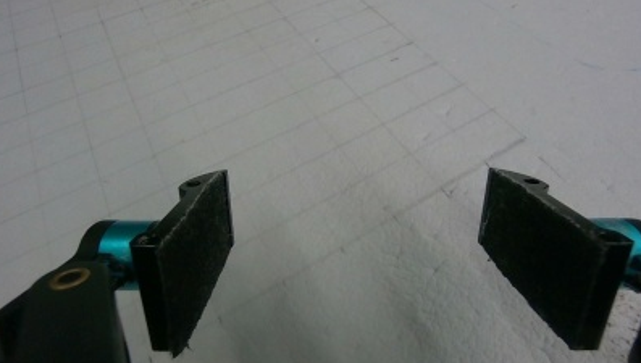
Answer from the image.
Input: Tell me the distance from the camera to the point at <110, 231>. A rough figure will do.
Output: 3 in
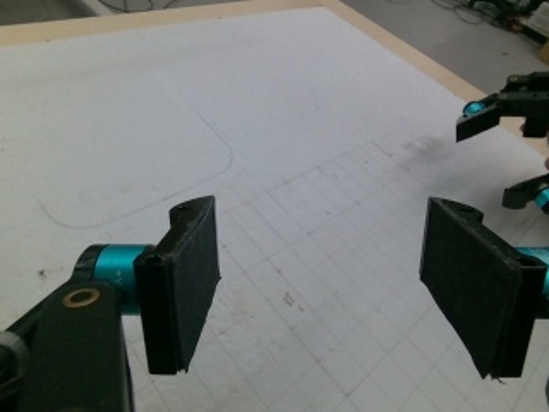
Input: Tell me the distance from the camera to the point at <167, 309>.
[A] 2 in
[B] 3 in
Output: [B] 3 in
